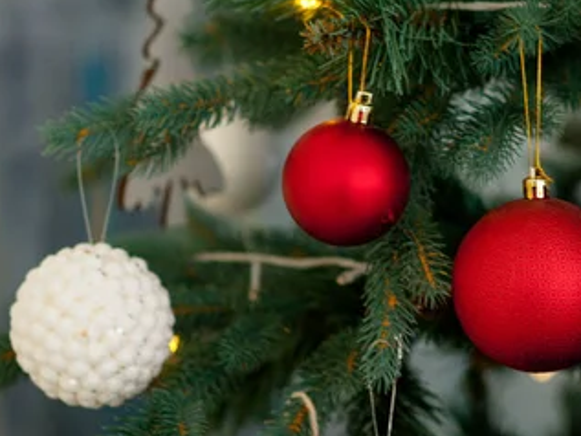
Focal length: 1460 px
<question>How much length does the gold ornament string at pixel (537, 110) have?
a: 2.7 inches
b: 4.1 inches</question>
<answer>a</answer>
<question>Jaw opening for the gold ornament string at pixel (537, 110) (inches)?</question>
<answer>0.4 inches.</answer>
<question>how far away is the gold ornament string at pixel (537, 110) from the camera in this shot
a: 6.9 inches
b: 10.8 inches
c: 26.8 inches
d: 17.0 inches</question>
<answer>c</answer>
